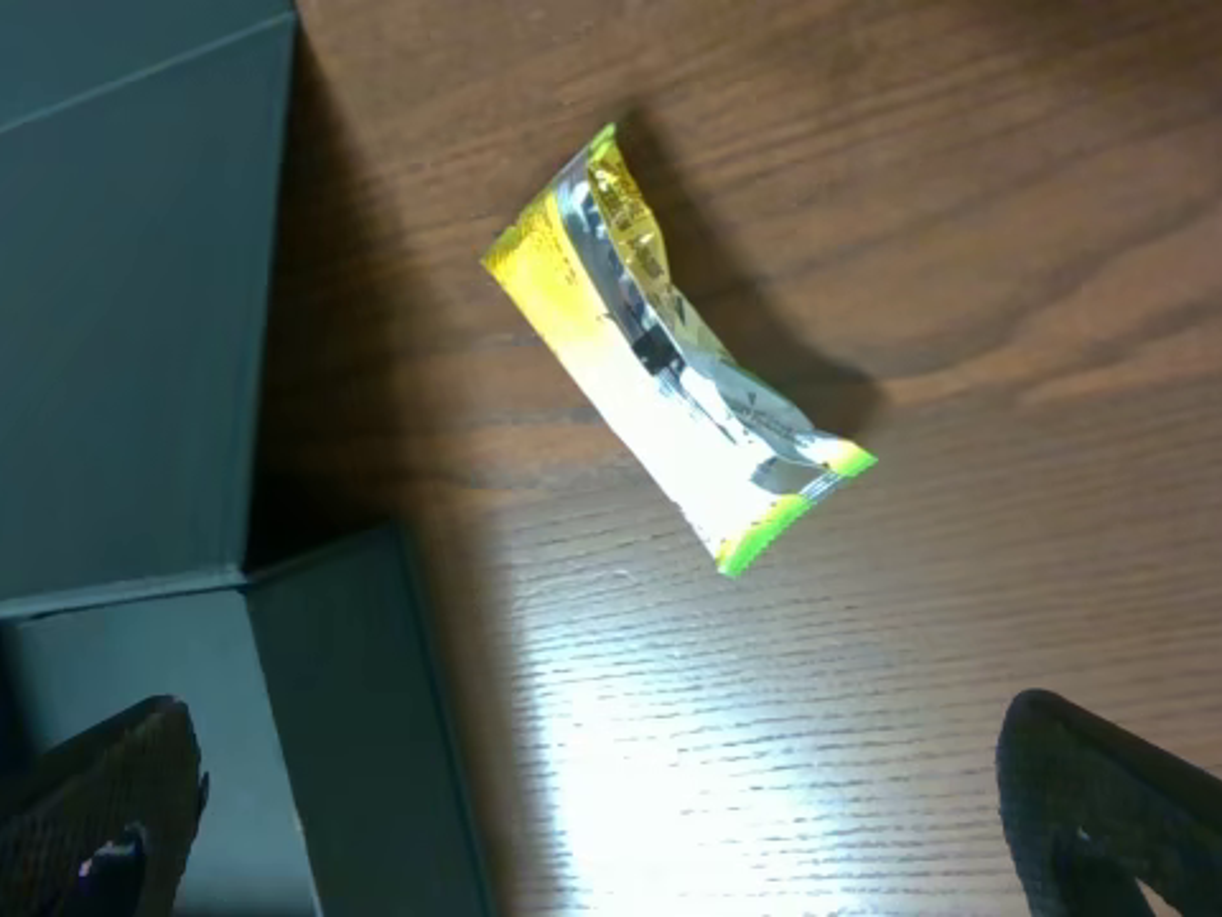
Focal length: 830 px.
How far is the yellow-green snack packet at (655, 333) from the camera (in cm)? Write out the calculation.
Physical size ≈ 11.0 cm
Edges: (544, 192), (798, 516)
Size in pixels = √((798 − 544)² + (516 − 192)²) = 412 px
Distance from the camera = focal length × physical size ÷ size in pixels = 830 × 11.0 ÷ 412 = 22.2 cm
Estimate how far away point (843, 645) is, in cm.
24.3
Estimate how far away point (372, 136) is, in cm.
26.2
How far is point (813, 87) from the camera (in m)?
0.22
